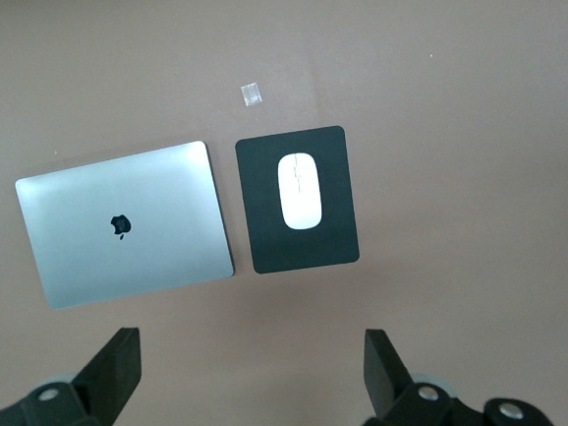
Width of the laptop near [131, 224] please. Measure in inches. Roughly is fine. 8 inches
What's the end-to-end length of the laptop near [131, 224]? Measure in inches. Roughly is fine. 12 inches
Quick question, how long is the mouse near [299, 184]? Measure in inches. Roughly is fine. 4 inches
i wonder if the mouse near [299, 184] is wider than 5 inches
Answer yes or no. no
